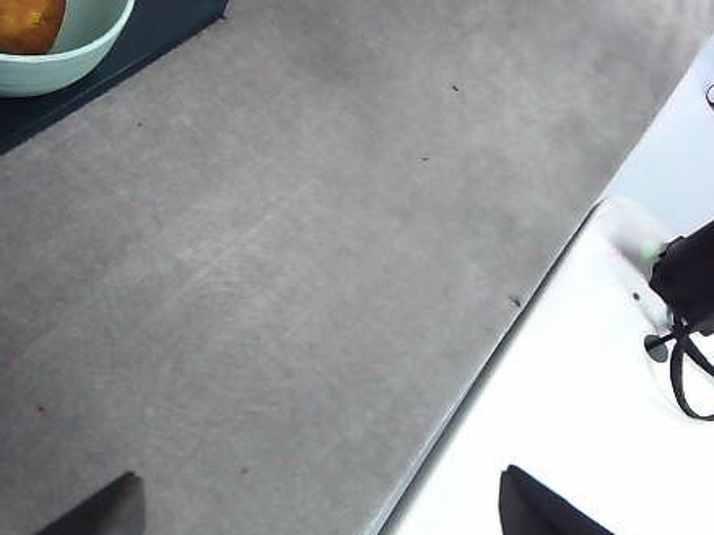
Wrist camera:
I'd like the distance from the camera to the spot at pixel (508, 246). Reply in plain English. Maybe 47.5 centimetres.
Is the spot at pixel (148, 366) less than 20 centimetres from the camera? no
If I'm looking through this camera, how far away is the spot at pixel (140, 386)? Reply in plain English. Close to 32.7 centimetres.
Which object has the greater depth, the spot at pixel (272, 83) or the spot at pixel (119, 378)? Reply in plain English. The spot at pixel (272, 83), I'd say.
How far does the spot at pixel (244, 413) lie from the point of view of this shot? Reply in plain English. Roughly 34.3 centimetres.
